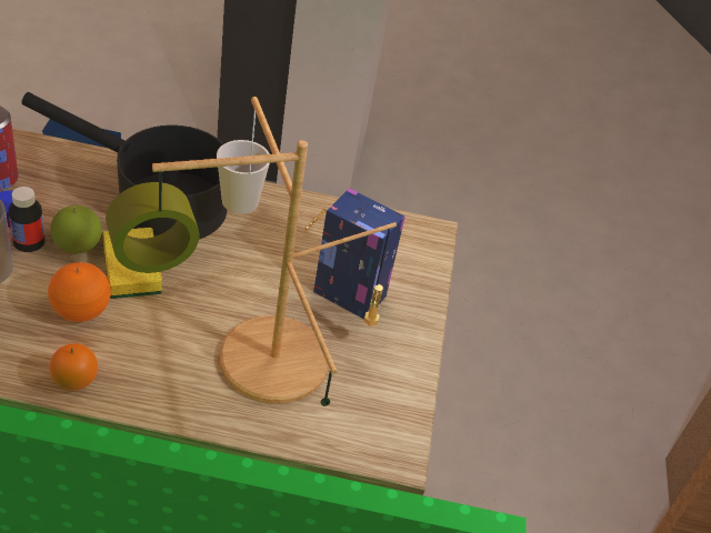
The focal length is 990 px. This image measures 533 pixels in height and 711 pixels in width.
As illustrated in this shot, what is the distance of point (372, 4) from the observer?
2514 millimetres

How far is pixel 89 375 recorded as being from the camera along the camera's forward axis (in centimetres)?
125.3

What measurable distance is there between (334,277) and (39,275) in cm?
42.1

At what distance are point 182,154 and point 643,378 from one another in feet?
5.36

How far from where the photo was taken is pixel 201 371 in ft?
4.36

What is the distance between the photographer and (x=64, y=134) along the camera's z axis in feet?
9.05

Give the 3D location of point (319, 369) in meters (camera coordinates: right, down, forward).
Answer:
(-0.049, 0.140, 1.341)

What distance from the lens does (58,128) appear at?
277.0cm

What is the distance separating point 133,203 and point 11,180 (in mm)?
505

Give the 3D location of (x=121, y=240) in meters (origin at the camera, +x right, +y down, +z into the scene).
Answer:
(-0.262, -0.029, 1.106)

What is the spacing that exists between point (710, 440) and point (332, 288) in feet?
4.03

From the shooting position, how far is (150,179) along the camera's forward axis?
1.58 metres

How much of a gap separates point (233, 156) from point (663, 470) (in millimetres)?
1603

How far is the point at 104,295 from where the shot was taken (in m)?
1.33

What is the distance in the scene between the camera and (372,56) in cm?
261.6

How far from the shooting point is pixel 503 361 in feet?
8.80

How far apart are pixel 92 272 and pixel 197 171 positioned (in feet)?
1.07

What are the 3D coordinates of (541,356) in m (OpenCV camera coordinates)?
(0.512, 0.249, 2.715)
